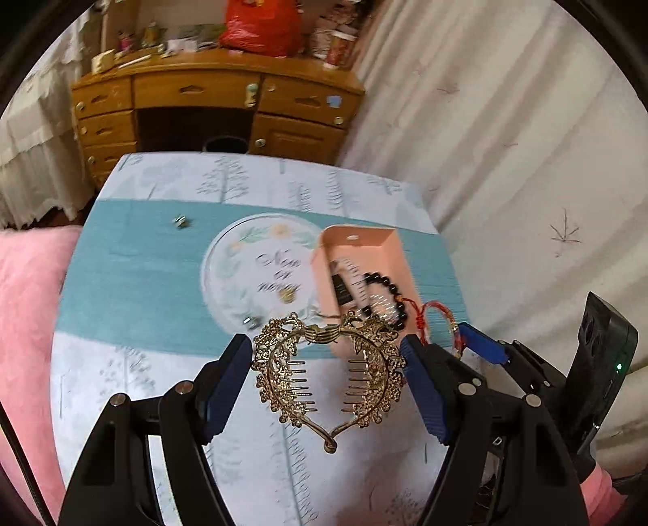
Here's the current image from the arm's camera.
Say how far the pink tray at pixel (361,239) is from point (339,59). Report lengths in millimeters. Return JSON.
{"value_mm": 870}
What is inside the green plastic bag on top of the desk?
The bag is red, not green, and its contents can't be made out.
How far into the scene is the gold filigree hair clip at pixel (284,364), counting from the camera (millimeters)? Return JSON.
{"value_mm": 112}
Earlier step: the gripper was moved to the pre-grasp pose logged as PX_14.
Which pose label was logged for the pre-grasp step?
The pre-grasp pose was logged as PX_14.
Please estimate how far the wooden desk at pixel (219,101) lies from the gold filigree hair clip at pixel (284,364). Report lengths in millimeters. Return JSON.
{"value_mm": 908}
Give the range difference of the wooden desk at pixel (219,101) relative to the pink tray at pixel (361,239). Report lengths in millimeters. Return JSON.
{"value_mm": 279}
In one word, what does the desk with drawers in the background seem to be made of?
Wood
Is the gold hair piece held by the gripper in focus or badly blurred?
It is in focus, with its fine details clearly visible.
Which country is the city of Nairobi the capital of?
Nairobi is the capital of Kenya.
